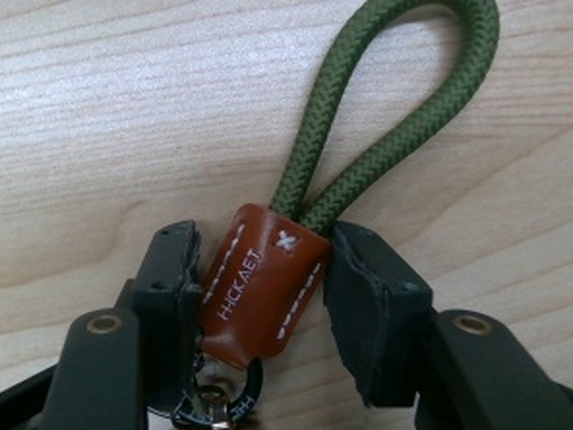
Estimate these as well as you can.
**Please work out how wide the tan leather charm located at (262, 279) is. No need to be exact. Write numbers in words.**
Two centimetres

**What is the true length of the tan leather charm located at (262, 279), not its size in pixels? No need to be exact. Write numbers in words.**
Three centimetres

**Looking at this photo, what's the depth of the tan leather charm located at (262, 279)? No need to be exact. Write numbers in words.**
Nine centimetres

